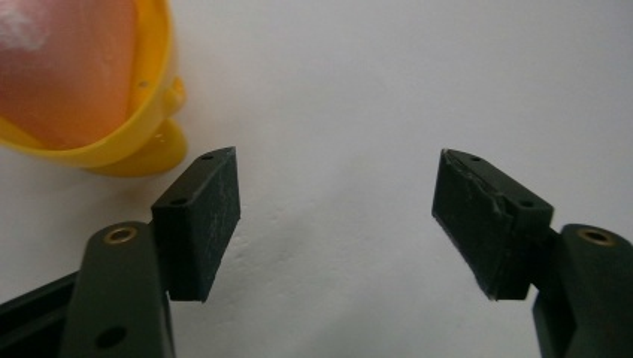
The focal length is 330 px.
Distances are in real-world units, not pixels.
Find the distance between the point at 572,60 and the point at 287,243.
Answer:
~26.6 centimetres
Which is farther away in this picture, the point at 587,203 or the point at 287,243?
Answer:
the point at 587,203
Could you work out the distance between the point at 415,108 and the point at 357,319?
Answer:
~12.6 centimetres
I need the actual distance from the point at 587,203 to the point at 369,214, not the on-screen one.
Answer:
~13.0 centimetres
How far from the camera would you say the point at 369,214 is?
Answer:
~15.5 centimetres
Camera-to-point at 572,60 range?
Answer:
~24.9 centimetres
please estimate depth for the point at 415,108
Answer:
~19.5 centimetres
